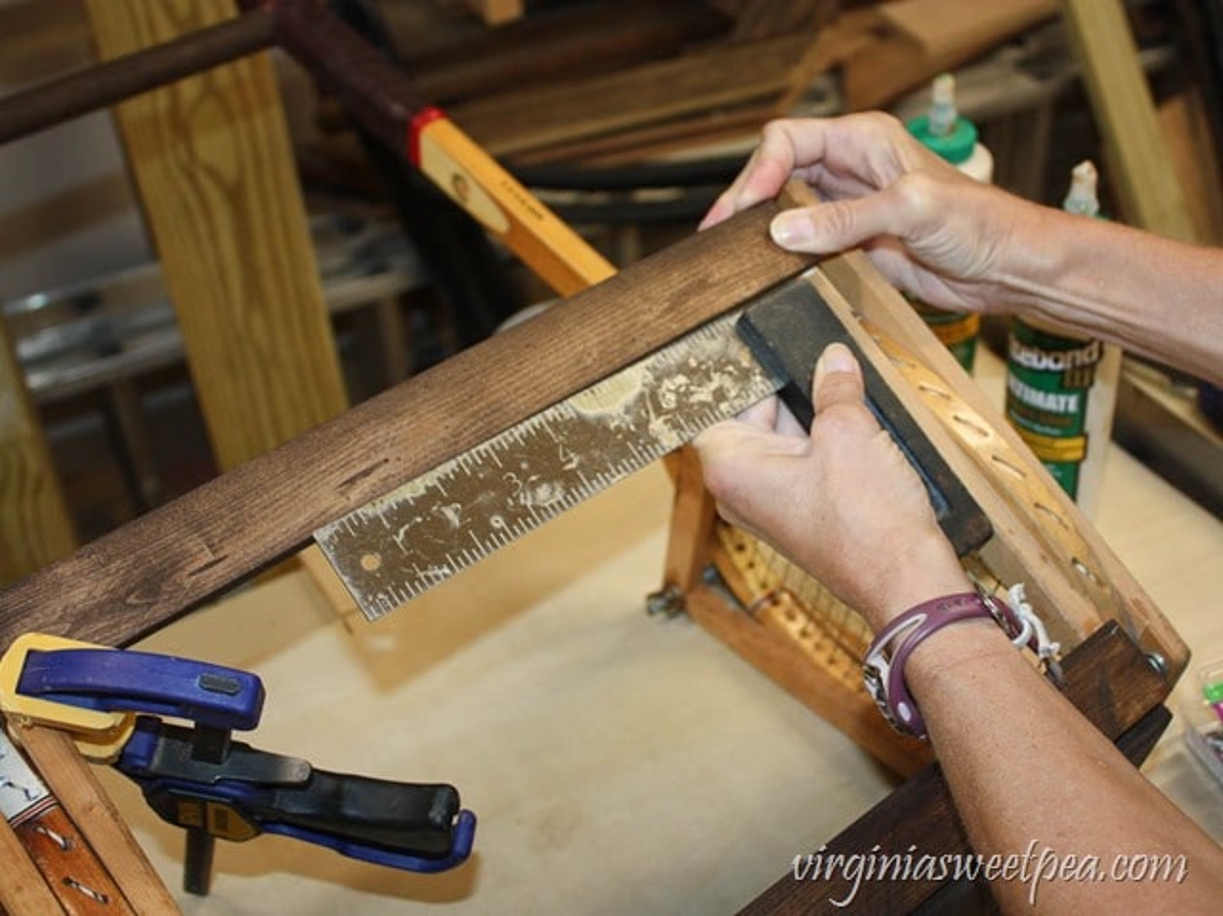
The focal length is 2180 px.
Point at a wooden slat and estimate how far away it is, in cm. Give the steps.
Pixel: (992, 505)
Opposite edges: (839, 257), (1176, 674)
Apparent size = √((1176 − 839)² + (674 − 257)²) = 536 px
Real size ≈ 23.2 cm
Depth = focal length × real size ÷ apparent size = 2180 × 23.2 ÷ 536 = 94.4 cm
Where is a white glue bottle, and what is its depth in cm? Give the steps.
Pixel: (1065, 385)
Opposite edges: (1080, 163), (1080, 507)
Apparent size = 507 − 163 = 344 px
Real size ≈ 17.3 cm
Depth = focal length × real size ÷ apparent size = 2180 × 17.3 ÷ 344 = 109.6 cm
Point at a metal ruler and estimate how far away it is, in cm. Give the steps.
Pixel: (620, 450)
Opposite edges: (321, 547), (872, 370)
Apparent size = √((872 − 321)² + (547 − 370)²) = 579 px
Real size ≈ 24.4 cm
Depth = focal length × real size ÷ apparent size = 2180 × 24.4 ÷ 579 = 91.9 cm
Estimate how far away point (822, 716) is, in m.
1.060
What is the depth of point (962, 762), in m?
0.816
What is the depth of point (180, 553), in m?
0.886
